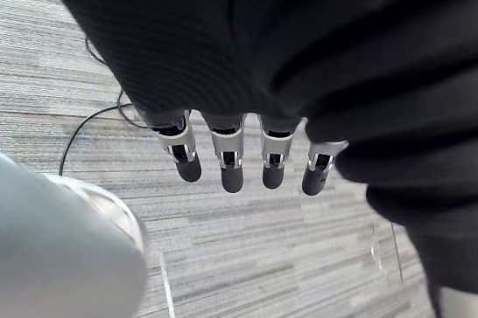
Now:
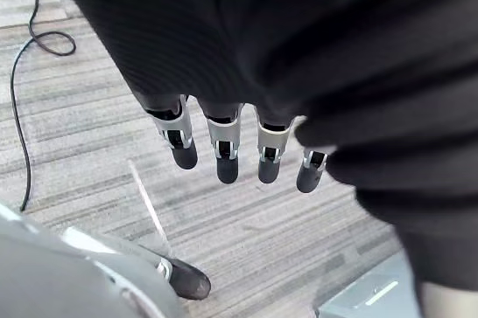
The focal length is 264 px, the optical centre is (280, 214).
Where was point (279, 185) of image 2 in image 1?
[277, 285]
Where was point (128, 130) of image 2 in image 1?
[166, 227]
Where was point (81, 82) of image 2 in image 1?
[136, 174]
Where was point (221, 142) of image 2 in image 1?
moved
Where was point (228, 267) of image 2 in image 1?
out of view
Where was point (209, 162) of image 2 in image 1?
[227, 260]
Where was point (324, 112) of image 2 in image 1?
on the gripper
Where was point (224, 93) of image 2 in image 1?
on the gripper
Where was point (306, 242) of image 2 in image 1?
out of view
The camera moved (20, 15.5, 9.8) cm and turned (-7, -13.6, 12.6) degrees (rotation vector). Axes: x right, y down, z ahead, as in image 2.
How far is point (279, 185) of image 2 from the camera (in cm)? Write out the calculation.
Match in image 1: (277, 285)
Lens distortion: small
Corrected for the turn = (277, 285) rotated by (7, 13.6, -12.6) degrees = (352, 245)
Shift in x = 352 - 279 = 73 px
Pixels from centre = 352 - 280 = 72 px
Depth = (focal length · move right - pixels from centre · move ahead) / shift = (264 · 20 - 72 · 9.8) / 73 = (5280 - 705.6) / 73 = 4574.4 / 73 = 62.7 cm
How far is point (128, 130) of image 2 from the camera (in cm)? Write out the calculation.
Match in image 1: (166, 227)
Lens distortion: small
Corrected for the turn = (166, 227) rotated by (7, 13.6, -12.6) degrees = (236, 211)
Shift in x = 236 - 128 = 108 px
Pixels from centre = 236 - 280 = -44 px
Depth = (focal length · move right - pixels from centre · move ahead) / shift = (264 · 20 - (-44) · 9.8) / 108 = (5280 - (-431.2)) / 108 = 5711.2 / 108 = 52.9 cm
